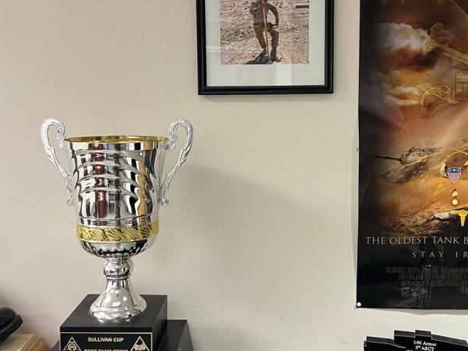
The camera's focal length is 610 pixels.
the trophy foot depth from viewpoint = 4 ft.
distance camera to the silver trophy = 4 ft.
